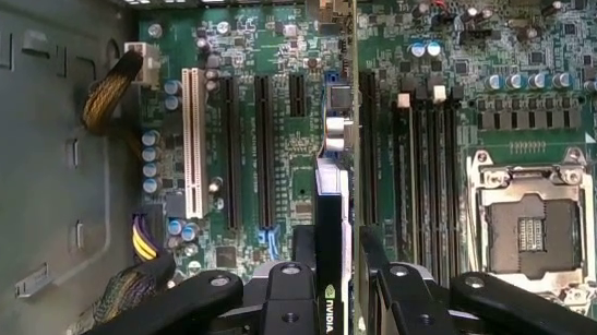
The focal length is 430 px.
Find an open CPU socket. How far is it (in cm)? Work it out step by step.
Location: (528, 227)
Opposite edges: (471, 233), (595, 230)
Span in the image = sqrt((595 - 471)^2 + (233 - 230)^2) = 124 px
Actual span ≈ 7.4 cm
Depth = focal length * actual span / span in the image = 430 * 7.4 / 124 = 25.7 cm
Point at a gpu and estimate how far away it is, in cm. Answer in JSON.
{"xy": [332, 190], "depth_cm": 14.6}
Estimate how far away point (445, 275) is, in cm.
25.3
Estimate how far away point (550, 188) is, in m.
0.251
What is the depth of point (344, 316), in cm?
15.2
